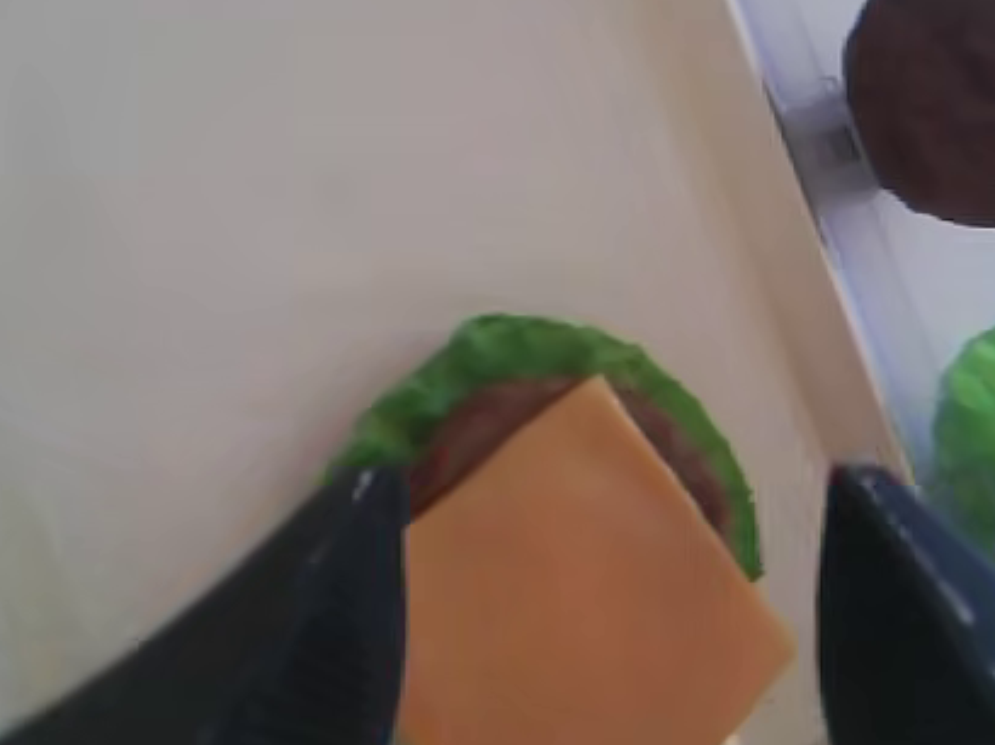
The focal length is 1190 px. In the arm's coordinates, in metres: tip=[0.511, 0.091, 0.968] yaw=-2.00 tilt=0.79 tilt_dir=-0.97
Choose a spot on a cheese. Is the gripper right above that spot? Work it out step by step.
Cheese: pixel (595, 644)
Going straight down, the gripper lands at: (239, 558)
Gap right in the image: about 0.068 m
Gap up in the image: about -0.021 m
Image right, in the arm's axes = (cos(yaw), sin(yaw)) = (cos(-2.00), sin(-2.00)) = (-0.416, -0.909)
Image up, in the arm's axes = (-sin(yaw), cos(yaw)) = (0.909, -0.416)
Move = gap right * image right + gap up * image up = 0.068 * (-0.416, -0.909) + (-0.021) * (0.909, -0.416) = (-0.047, -0.053) m
Goal = tip + move = (0.511, 0.091) + (-0.047, -0.053) = (0.464, 0.038) m
Length of the move = sqrt((-0.047)^2 + (-0.053)^2) = 0.071 m
Lined up (within 0.02 m)? 0.071 >= 0.02, so no
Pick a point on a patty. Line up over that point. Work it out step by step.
Patty: pixel (498, 411)
Going straight down, the gripper lands at: (239, 558)
Gap right in the image: about 0.046 m
Gap up in the image: about 0.031 m
Image right, in the arm's axes = (cos(yaw), sin(yaw)) = (cos(-2.00), sin(-2.00)) = (-0.416, -0.909)
Image up, in the arm's axes = (-sin(yaw), cos(yaw)) = (0.909, -0.416)
Move = gap right * image right + gap up * image up = 0.046 * (-0.416, -0.909) + 0.031 * (0.909, -0.416) = (0.009, -0.055) m
Goal = tip + move = (0.511, 0.091) + (0.009, -0.055) = (0.520, 0.036) m
Length of the move = sqrt(0.009^2 + (-0.055)^2) = 0.056 m
Already lined up (within 0.02 m)? 0.056 >= 0.02, so no
